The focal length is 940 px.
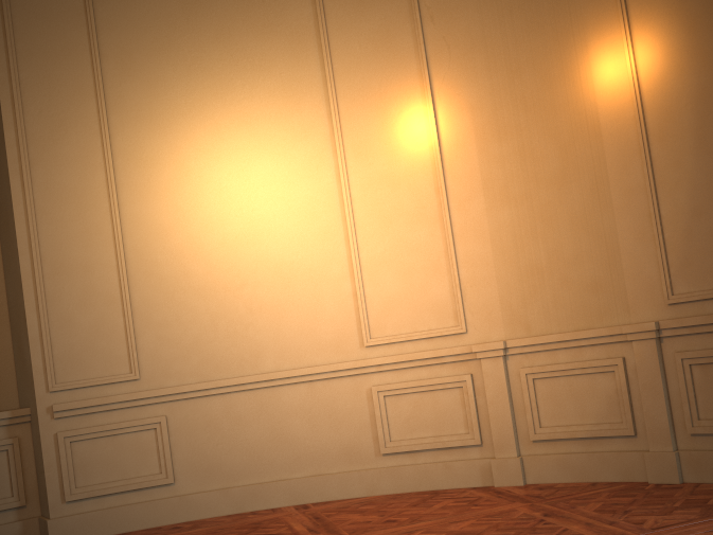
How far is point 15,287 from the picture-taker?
6.36 m

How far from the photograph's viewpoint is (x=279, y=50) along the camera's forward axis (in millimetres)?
6425

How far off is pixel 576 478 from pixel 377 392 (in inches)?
55.0

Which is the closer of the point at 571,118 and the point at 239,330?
the point at 571,118

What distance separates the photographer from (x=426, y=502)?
18.3ft

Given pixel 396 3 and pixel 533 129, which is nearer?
pixel 533 129

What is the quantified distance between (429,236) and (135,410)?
88.7 inches

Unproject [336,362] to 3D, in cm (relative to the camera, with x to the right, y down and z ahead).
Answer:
(-13, 63, 624)

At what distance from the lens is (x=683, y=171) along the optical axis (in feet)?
16.2

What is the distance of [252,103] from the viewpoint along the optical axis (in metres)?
6.44

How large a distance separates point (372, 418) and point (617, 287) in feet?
6.06

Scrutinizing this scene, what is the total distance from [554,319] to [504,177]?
928 millimetres

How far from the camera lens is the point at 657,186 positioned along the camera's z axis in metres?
5.08

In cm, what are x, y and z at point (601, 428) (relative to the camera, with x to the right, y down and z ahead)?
(142, 94, 540)

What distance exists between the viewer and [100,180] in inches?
250

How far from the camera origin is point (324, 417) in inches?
245

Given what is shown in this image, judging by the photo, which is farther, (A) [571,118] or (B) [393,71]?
(B) [393,71]

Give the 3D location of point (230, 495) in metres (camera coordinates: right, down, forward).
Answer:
(-0.83, 1.50, 6.22)

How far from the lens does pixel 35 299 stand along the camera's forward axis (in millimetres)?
6173

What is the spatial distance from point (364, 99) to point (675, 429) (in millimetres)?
2869

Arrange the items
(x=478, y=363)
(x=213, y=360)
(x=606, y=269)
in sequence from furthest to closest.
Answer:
(x=213, y=360) → (x=478, y=363) → (x=606, y=269)

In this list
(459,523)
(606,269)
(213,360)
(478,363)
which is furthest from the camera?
(213,360)

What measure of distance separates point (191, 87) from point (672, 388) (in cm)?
370
